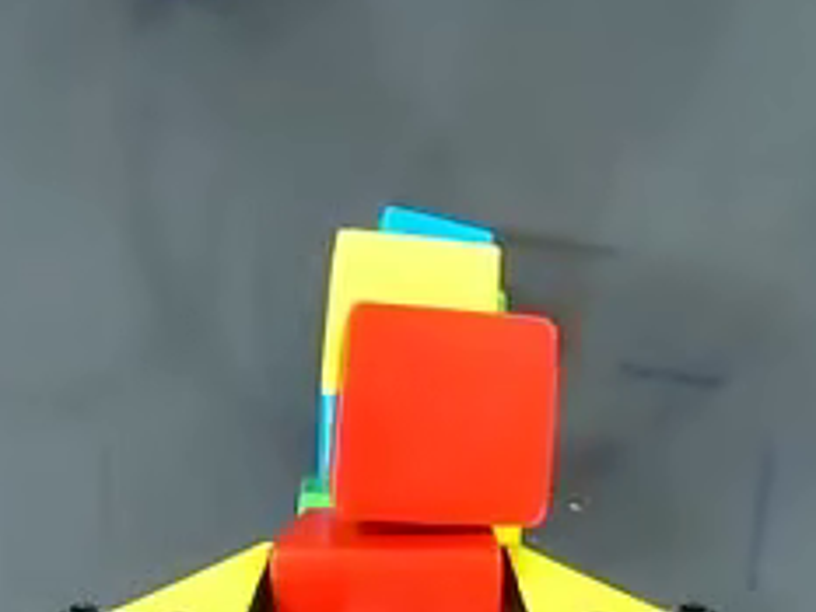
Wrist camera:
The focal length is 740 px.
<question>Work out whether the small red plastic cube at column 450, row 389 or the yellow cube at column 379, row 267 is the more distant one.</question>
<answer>The yellow cube</answer>
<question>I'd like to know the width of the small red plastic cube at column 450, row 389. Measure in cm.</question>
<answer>2.9 centimeters</answer>
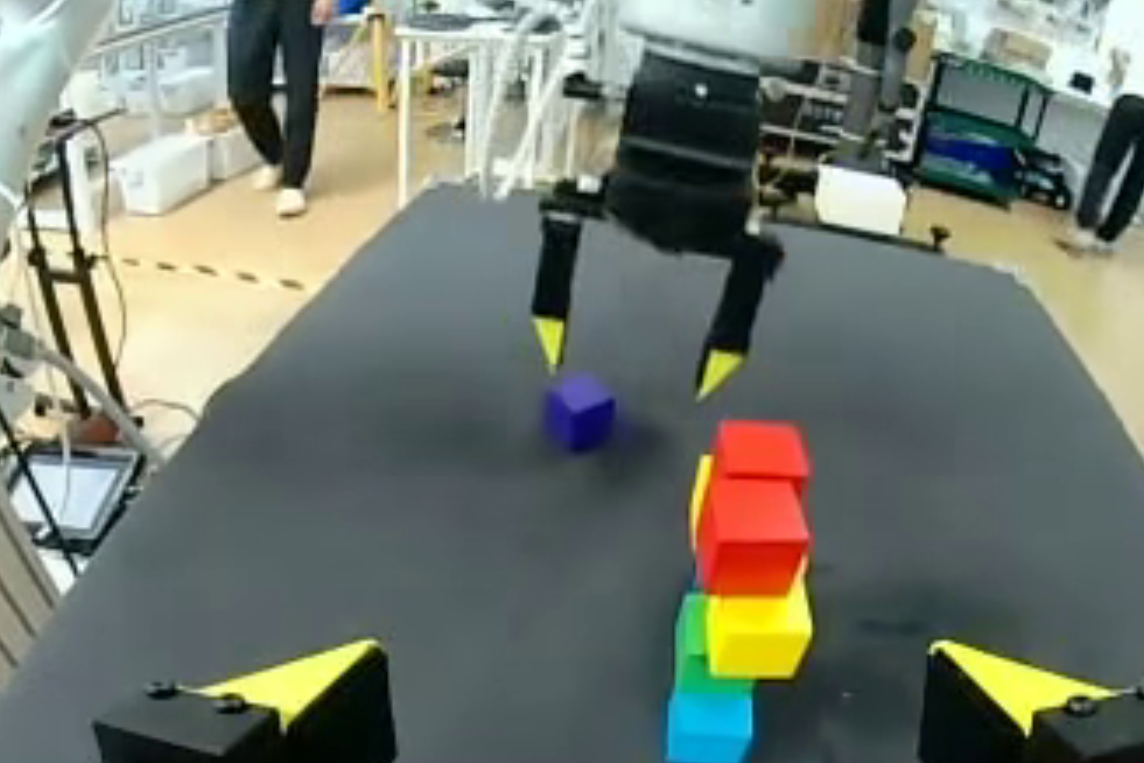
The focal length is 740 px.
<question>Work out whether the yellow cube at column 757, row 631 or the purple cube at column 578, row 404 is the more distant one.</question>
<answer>The purple cube</answer>
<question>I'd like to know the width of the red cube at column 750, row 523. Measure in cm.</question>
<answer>3.5 centimeters</answer>
